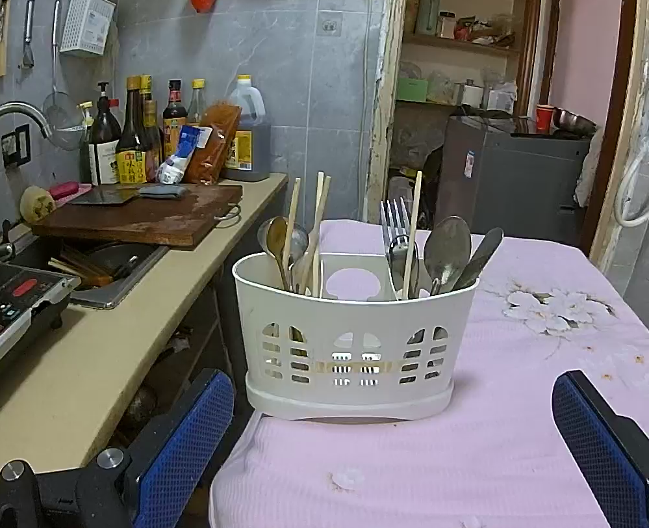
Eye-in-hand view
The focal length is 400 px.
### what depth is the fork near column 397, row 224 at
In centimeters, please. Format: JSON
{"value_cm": 32.9}

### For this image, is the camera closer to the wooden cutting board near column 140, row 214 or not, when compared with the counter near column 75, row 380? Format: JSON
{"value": false}

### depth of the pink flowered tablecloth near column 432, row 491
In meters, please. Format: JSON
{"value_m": 0.251}

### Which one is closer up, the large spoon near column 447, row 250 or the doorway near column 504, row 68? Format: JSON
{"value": "large spoon"}

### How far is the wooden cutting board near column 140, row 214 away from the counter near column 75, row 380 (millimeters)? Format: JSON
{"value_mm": 376}

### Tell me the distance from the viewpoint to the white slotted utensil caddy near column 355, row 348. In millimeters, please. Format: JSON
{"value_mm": 285}

